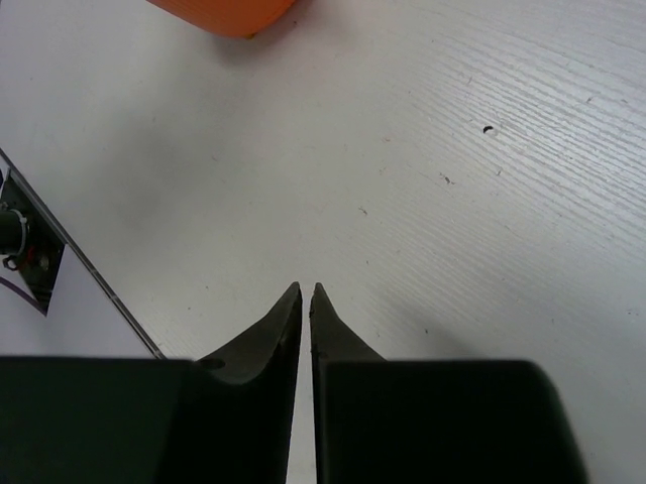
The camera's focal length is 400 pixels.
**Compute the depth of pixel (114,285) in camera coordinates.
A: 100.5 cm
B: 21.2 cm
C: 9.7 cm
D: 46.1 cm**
D

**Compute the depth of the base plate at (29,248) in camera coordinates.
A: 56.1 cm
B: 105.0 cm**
A

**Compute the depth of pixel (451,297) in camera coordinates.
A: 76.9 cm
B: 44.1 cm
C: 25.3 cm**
C

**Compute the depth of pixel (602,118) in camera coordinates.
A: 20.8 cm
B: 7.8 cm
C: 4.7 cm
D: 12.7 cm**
A

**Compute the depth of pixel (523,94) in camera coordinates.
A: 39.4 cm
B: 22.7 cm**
B

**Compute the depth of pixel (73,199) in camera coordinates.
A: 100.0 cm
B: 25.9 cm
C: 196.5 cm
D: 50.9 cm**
D

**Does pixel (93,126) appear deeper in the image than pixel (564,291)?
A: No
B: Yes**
B

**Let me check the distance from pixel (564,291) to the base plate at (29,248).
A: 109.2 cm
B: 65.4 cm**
B

